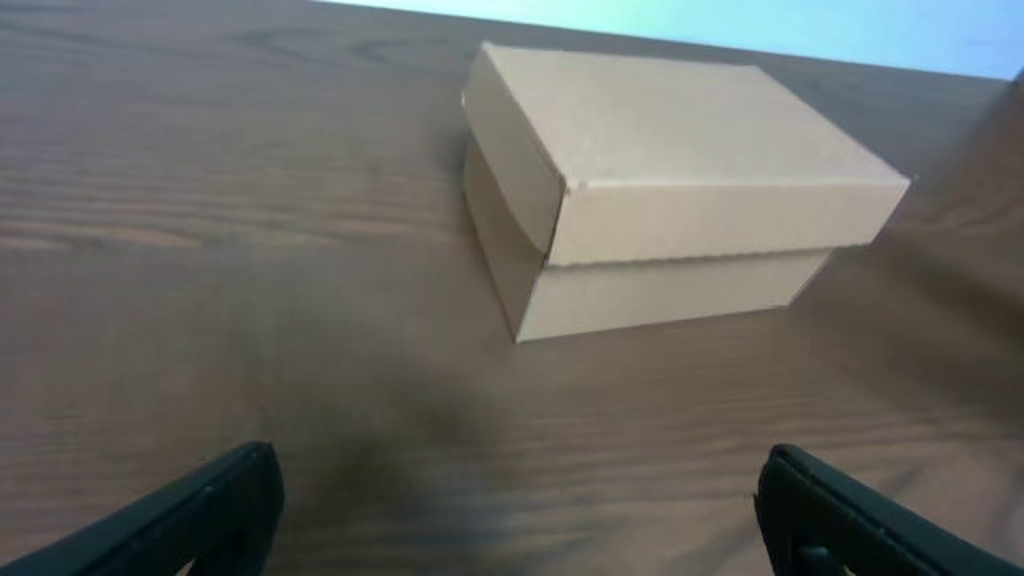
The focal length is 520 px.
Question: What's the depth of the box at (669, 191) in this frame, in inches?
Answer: 8.5 in

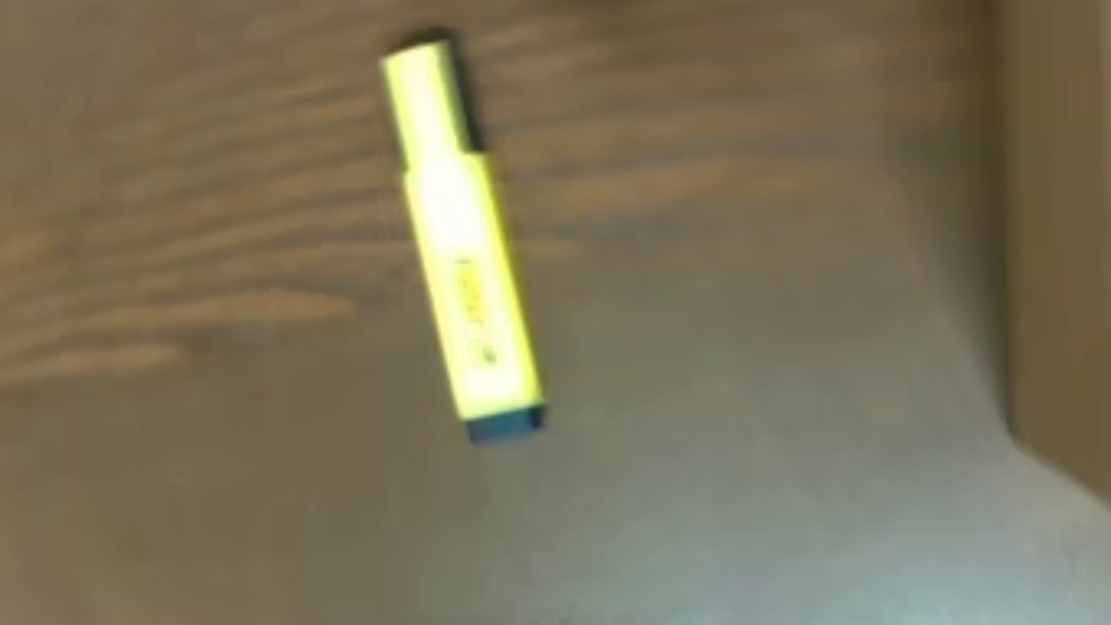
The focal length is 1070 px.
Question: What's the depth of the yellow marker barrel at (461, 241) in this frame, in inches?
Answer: 12.2 in

